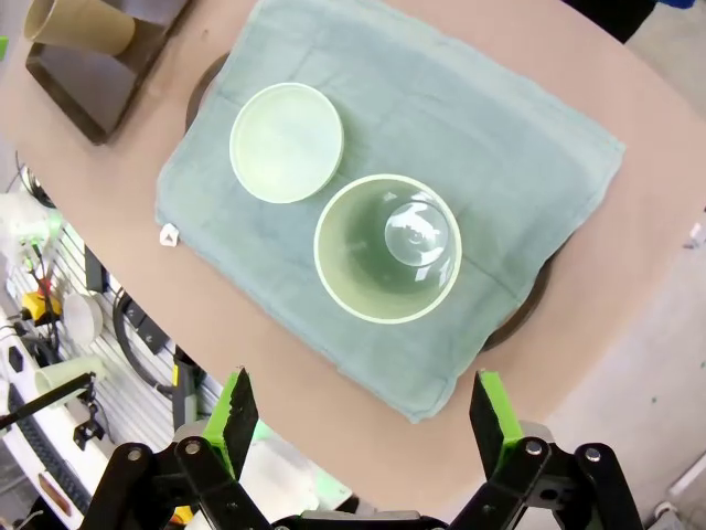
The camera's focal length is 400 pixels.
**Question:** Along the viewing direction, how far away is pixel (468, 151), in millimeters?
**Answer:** 350 mm

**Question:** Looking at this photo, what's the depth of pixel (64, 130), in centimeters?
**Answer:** 50.8 cm

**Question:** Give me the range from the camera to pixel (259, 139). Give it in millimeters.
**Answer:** 360 mm

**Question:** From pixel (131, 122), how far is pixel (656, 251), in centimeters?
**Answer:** 65.4 cm

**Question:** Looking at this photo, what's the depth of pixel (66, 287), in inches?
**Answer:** 29.6 in

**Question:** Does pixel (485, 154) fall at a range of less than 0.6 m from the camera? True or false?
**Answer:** true

